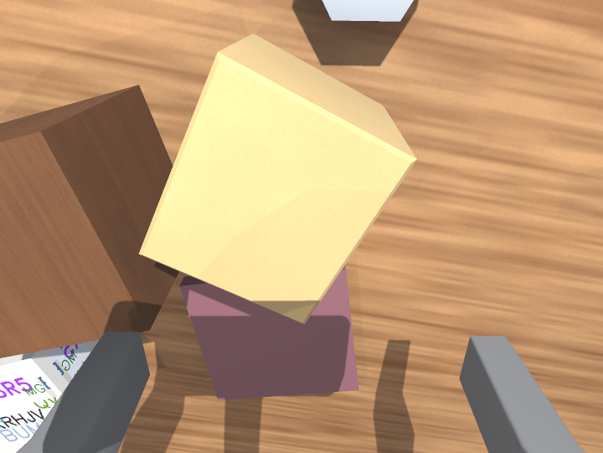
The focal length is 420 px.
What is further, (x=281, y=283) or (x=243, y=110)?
(x=281, y=283)

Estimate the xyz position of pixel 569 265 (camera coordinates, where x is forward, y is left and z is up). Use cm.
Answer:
(16.9, -10.7, -1.6)

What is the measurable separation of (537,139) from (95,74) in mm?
151

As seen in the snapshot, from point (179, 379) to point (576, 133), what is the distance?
197mm

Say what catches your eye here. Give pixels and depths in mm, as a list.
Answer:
- block [275,179]: 95 mm
- tile [272,343]: 185 mm

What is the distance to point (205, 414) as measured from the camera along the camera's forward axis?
0.22 metres

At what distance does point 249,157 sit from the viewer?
93 millimetres

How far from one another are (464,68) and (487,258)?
7.5cm

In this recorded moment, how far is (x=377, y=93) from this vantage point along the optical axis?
0.14 meters

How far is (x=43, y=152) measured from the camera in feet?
0.30

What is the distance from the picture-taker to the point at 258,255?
10.5 centimetres

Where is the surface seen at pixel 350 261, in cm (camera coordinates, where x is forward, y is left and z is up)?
(17.1, -2.0, -1.4)

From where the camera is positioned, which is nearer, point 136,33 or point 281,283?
point 281,283

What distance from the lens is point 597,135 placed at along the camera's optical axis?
14.4 cm

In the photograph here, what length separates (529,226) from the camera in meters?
0.16

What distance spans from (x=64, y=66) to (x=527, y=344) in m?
0.21

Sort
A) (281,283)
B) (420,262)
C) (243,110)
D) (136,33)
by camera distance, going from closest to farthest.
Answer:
1. (243,110)
2. (281,283)
3. (136,33)
4. (420,262)

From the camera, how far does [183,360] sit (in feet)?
0.66
